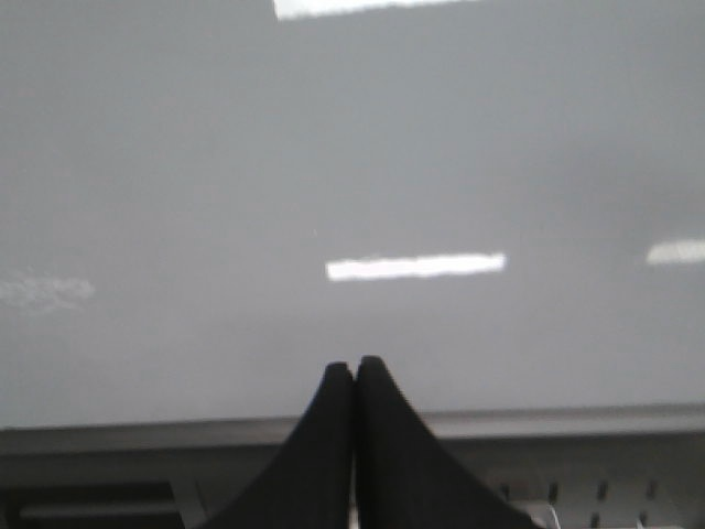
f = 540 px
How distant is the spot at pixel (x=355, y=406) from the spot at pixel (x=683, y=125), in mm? Approximately 362 mm.
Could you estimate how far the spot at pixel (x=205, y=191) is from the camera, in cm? Approximately 37.7 cm.
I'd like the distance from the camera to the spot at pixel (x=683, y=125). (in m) Approximately 0.362 m.
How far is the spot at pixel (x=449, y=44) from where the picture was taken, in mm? Approximately 370 mm.
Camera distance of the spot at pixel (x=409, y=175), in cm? Approximately 37.0 cm.
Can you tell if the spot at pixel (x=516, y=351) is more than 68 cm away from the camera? Nope.
